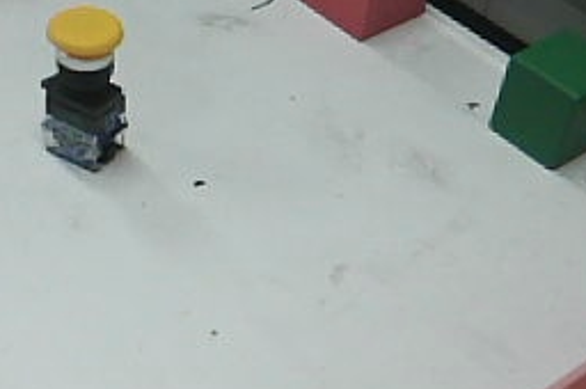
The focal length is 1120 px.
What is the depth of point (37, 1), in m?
0.70
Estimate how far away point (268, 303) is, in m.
0.55
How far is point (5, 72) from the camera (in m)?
0.65
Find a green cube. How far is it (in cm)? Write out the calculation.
Position in the image: (564, 85)
Opposite edges: (529, 154), (585, 42)
Size in the image = sqrt((585 - 529)^2 + (154 - 42)^2) = 125 px
Real size: about 6.6 cm
Distance from the camera = focal length * real size / size in the image = 1120 * 6.6 / 125 = 59.1 cm
